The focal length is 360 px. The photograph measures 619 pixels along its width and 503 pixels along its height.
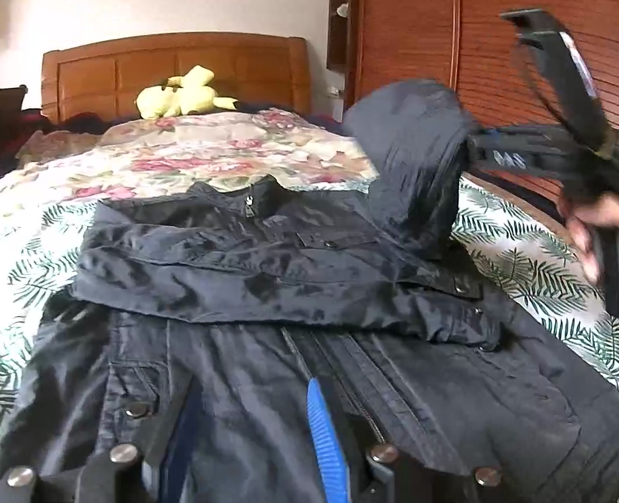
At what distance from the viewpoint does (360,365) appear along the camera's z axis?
271 millimetres

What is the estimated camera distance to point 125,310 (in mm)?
304

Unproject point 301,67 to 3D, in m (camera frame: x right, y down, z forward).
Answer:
(-0.013, -1.083, 1.885)

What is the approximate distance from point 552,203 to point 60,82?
2084 millimetres

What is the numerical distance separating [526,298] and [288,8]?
2060 millimetres

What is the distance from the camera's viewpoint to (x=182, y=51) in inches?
62.04

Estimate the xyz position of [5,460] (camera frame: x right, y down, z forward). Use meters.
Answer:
(-0.175, 0.119, 0.122)

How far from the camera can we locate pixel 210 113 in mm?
1550

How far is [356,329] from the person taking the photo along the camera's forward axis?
1.027 ft

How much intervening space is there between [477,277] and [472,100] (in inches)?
34.67

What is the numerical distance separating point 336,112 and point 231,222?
1813mm

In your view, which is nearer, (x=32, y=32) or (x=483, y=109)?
(x=483, y=109)

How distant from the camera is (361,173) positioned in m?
0.879

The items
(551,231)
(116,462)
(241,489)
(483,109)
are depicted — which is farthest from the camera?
(483,109)

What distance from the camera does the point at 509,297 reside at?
0.396m

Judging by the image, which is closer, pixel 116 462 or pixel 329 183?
pixel 116 462

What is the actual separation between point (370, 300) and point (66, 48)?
201.9 cm

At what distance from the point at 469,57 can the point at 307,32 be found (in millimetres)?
1235

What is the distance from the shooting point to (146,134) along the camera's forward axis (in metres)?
1.312

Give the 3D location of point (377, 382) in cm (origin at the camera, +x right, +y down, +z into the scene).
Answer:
(5.3, 9.6, 25.1)

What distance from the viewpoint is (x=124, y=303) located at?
0.307m

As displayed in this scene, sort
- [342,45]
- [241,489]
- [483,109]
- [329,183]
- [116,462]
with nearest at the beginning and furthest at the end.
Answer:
[116,462] → [241,489] → [329,183] → [483,109] → [342,45]

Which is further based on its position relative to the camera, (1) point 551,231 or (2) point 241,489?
(1) point 551,231
